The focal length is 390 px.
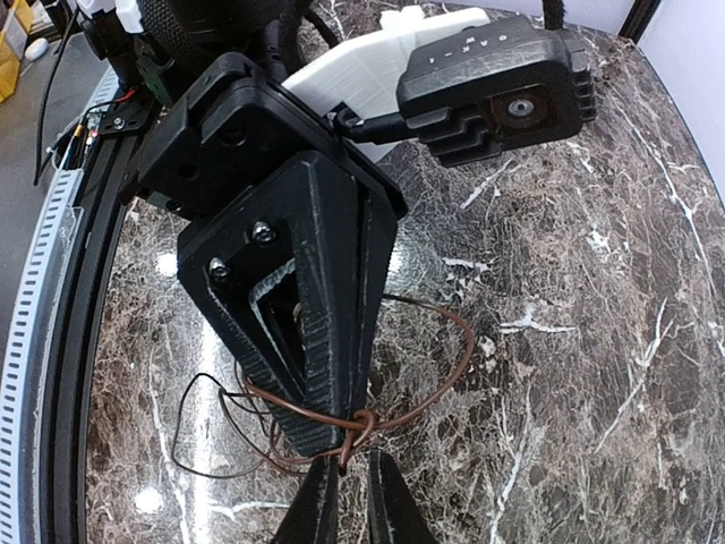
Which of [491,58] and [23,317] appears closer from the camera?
[491,58]

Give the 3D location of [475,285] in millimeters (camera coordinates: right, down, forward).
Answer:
(100, 10, 305)

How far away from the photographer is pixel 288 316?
0.133 metres

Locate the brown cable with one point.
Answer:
[360, 423]

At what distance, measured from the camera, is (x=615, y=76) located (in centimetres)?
41.7

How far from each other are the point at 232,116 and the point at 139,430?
278mm

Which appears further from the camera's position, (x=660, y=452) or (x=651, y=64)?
(x=651, y=64)

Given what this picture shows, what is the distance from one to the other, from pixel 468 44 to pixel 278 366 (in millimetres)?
104

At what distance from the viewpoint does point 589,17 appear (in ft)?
1.620

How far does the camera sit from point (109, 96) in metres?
0.400

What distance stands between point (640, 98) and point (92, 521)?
0.792 metres

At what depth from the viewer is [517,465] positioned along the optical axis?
0.251 metres

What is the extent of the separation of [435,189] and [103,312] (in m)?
0.321

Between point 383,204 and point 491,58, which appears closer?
point 491,58

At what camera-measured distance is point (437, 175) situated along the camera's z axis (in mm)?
345

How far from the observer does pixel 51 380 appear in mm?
272

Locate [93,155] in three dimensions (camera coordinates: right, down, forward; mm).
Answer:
(-299, -135, 367)

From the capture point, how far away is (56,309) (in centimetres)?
29.6
